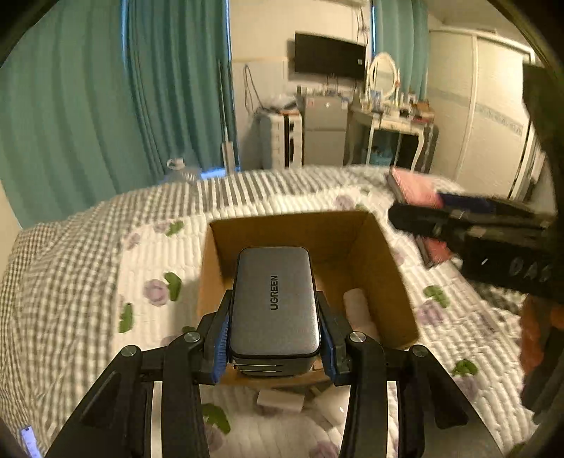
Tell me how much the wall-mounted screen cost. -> I can't tell the screen's price from the photo.
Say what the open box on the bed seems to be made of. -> Brown cardboard
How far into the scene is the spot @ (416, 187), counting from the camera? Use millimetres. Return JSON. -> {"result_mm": 126}
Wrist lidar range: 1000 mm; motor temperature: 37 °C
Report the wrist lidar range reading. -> 1000 mm
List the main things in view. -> There is a dark grey device held by a black gripper, an open box on a bed, another black robotic gripper, teal curtains, a wall-mounted screen, a suitcase, a small fridge, and a white dressing table with a mirror.
